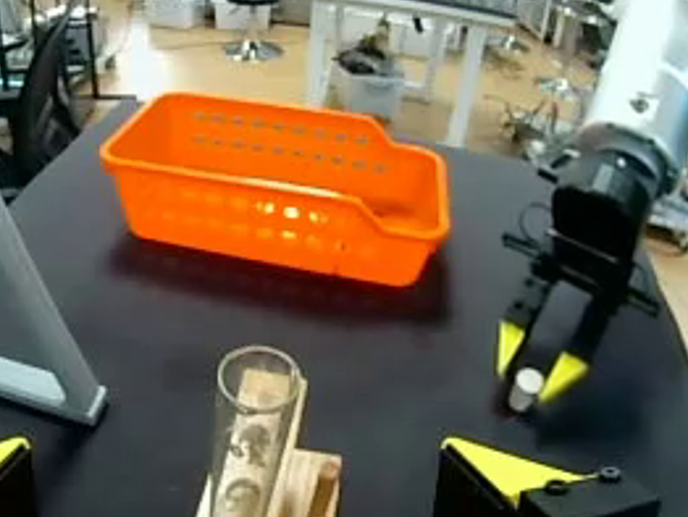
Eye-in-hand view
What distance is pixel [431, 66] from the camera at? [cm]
Pixel [431, 66] sits about 288.5 cm away.
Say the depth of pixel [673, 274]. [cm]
196.2 cm from the camera.
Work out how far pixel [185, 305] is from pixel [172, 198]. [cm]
Close to 9.0 cm.
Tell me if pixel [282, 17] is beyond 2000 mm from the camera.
Yes.
